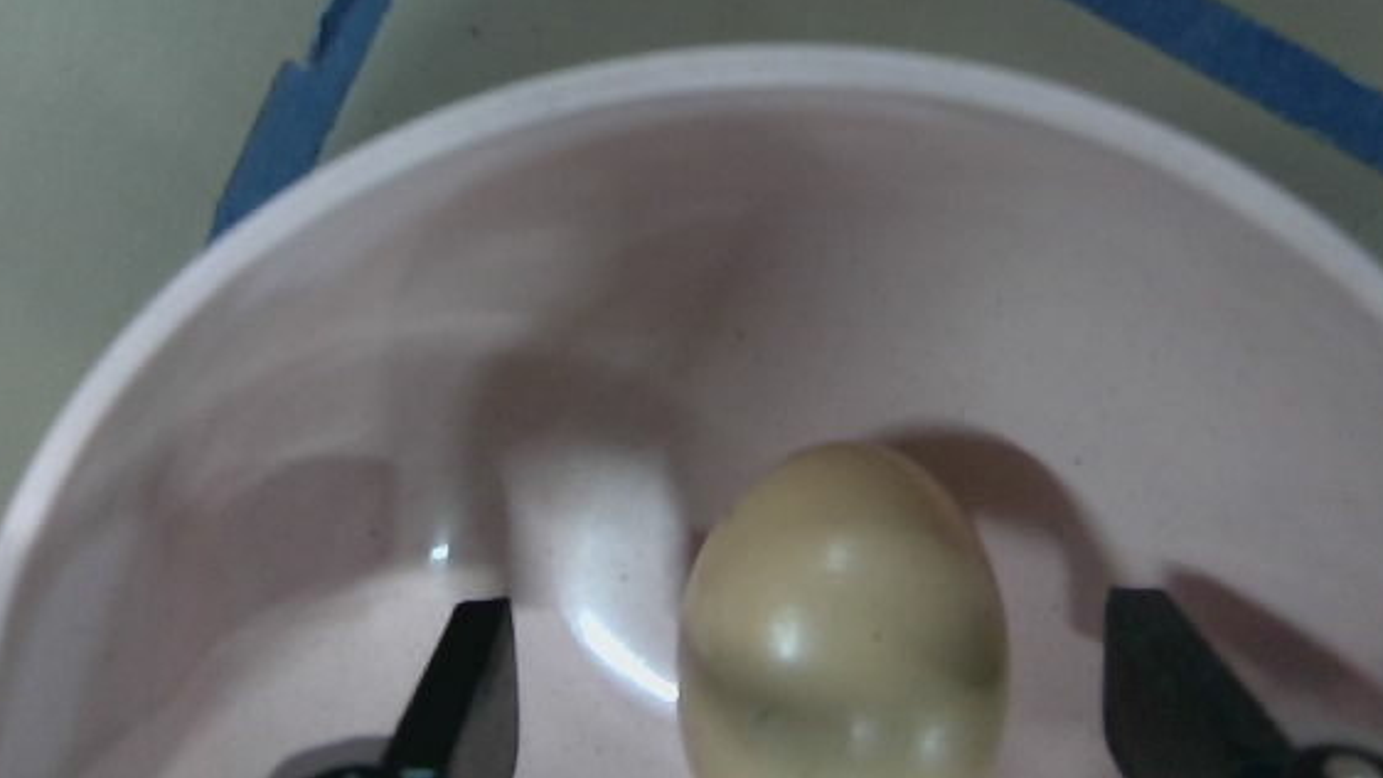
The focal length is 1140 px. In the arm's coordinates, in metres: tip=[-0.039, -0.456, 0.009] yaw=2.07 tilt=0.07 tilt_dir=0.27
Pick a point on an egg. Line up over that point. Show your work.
Egg: pixel (842, 611)
Where the gripper would land: (803, 641)
Offset right in the image ~ 0.003 m
Offset up in the image ~ 0.018 m
Image right, in the arm's axes = (cos(yaw), sin(yaw)) = (cos(2.07), sin(2.07)) = (-0.479, 0.878)
Image up, in the arm's axes = (-sin(yaw), cos(yaw)) = (-0.878, -0.479)
Move = offset right * image right + offset up * image up = 0.003 * (-0.479, 0.878) + 0.018 * (-0.878, -0.479) = (-0.017, -0.006) m
New position = tip + move = (-0.039, -0.456) + (-0.017, -0.006) = (-0.056, -0.462) m
Length of the move = sqrt((-0.017)**2 + (-0.006)**2) = 0.018 m
Lined up to begin with (within 0.02 m)? 0.018 < 0.02, so yes
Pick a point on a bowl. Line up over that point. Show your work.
Bowl: pixel (503, 353)
Where the gripper would land: (803, 641)
Offset right in the image ~ -0.041 m
Offset up in the image ~ 0.042 m
Image right, in the arm's axes = (cos(yaw), sin(yaw)) = (cos(2.07), sin(2.07)) = (-0.479, 0.878)
Image up, in the arm's axes = (-sin(yaw), cos(yaw)) = (-0.878, -0.479)
Move = offset right * image right + offset up * image up = -0.041 * (-0.479, 0.878) + 0.042 * (-0.878, -0.479) = (-0.017, -0.056) m
New position = tip + move = (-0.039, -0.456) + (-0.017, -0.056) = (-0.056, -0.512) m
Length of the move = sqrt((-0.017)**2 + (-0.056)**2) = 0.059 m
Lined up to begin with (within 0.02 m)? 0.059 >= 0.02, so no
